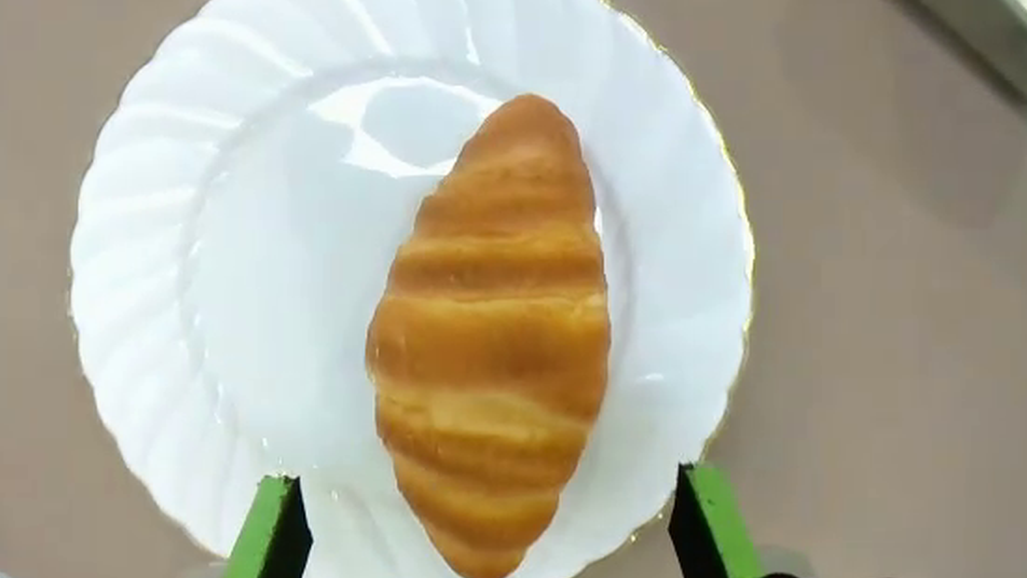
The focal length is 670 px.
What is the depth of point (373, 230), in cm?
20.9
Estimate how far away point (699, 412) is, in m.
0.210
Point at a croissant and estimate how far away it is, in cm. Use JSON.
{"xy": [489, 334], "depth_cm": 16.8}
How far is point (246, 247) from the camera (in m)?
0.209
